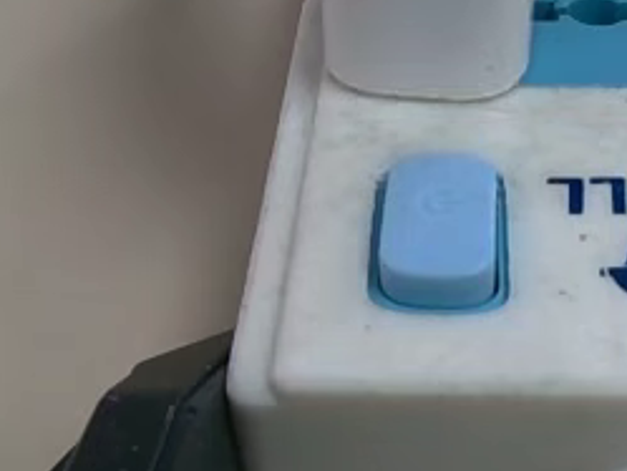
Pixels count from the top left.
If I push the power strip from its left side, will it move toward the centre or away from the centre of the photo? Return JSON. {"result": "away from the centre"}
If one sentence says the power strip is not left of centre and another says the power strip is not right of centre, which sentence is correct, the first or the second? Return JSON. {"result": "the first"}
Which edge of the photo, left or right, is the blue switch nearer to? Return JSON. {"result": "right"}
